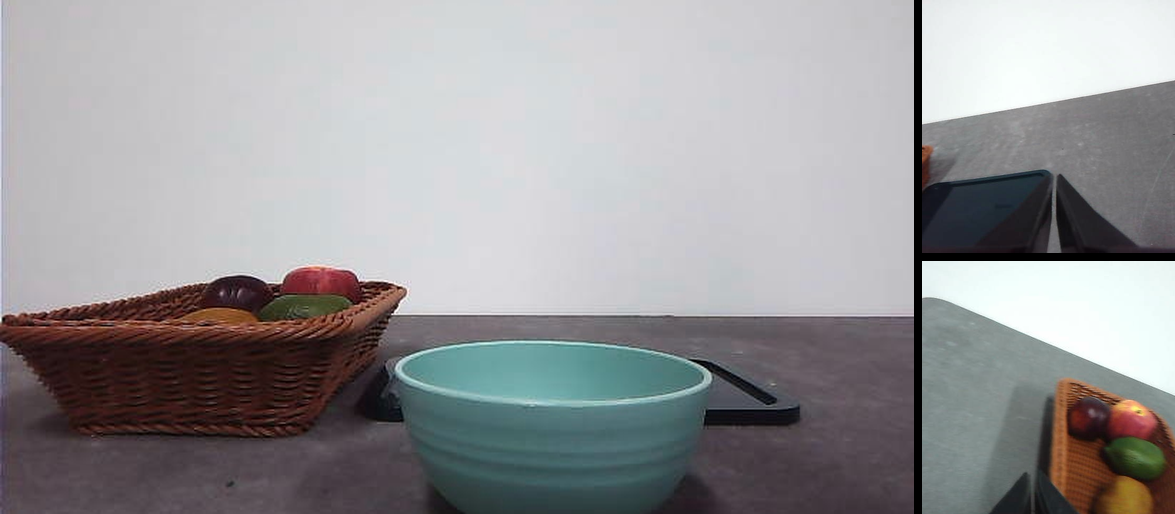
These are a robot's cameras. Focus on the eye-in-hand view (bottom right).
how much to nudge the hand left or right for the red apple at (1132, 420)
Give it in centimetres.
14.0 cm right
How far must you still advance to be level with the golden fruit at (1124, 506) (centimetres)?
13.7 cm
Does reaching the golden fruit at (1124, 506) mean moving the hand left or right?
Right
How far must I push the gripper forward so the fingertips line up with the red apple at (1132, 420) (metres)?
0.274 m
